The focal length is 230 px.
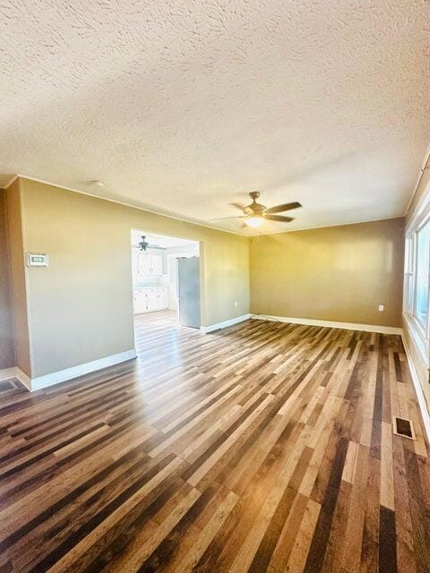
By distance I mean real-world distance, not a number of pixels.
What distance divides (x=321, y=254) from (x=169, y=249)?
5565mm

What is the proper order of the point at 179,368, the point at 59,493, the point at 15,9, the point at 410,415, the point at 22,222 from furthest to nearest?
the point at 179,368 > the point at 22,222 > the point at 410,415 > the point at 59,493 > the point at 15,9

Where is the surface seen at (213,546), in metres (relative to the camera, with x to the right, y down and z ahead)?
(-0.01, 1.31, 1.18)

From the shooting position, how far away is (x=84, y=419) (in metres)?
2.29

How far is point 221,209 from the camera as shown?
163 inches

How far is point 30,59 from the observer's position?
123 cm

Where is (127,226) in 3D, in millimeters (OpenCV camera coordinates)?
(-1417, -966, 3803)

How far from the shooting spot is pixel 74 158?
2.30 m

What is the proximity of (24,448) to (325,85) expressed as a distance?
3427 millimetres

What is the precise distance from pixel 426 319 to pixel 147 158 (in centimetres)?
333

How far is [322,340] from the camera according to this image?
473 cm

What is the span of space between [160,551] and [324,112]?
2.80 meters

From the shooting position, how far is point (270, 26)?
1080mm

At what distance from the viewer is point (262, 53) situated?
1.21 meters

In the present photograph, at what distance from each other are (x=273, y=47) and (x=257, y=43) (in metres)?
0.09

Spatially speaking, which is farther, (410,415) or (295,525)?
(410,415)

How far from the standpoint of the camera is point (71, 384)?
9.87 feet

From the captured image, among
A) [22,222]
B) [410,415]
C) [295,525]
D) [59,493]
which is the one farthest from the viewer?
[22,222]

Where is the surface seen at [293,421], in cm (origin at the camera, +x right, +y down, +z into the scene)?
(73, 126, 219)

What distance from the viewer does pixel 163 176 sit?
2732 millimetres

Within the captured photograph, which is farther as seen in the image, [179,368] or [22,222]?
[179,368]

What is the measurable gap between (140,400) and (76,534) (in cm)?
135
